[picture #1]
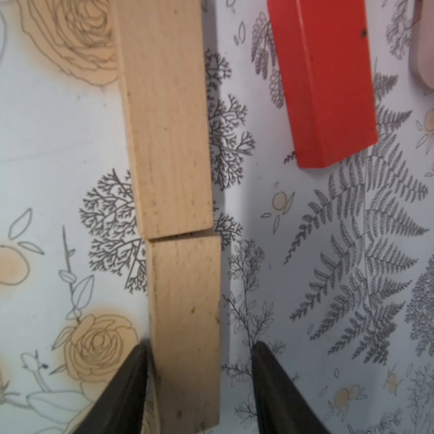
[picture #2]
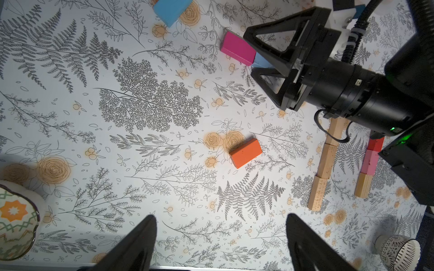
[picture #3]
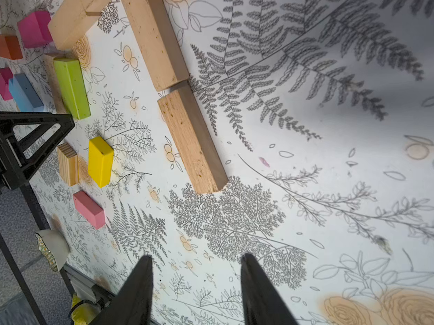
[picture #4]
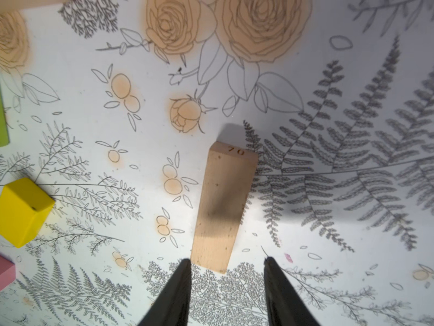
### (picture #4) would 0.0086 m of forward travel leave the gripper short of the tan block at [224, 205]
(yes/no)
Yes

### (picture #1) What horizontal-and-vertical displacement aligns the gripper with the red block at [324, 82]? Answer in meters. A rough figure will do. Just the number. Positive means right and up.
(0.05, 0.09)

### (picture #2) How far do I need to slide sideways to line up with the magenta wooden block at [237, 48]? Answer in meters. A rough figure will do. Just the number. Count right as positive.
0.03

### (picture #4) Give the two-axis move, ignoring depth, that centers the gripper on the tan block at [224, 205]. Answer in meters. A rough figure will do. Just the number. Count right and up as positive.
(0.00, 0.02)

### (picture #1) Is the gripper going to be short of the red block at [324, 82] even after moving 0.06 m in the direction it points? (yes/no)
No

